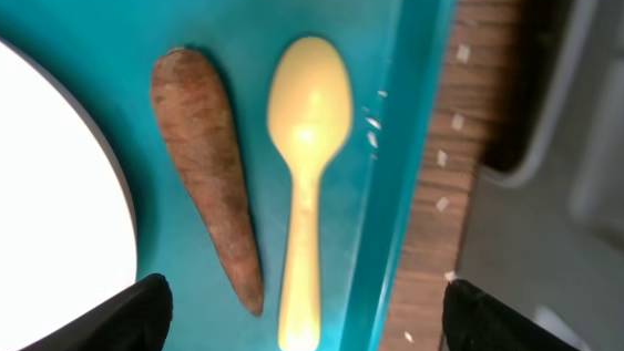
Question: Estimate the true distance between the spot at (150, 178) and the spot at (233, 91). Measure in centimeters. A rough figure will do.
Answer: 6 cm

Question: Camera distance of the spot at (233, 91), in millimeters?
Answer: 147 mm

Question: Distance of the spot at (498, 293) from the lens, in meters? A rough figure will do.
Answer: 0.15 m

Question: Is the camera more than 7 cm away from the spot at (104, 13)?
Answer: yep

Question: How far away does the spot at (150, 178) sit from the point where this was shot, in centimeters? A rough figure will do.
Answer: 16 cm

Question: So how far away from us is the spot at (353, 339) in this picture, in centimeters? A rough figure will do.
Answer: 19 cm

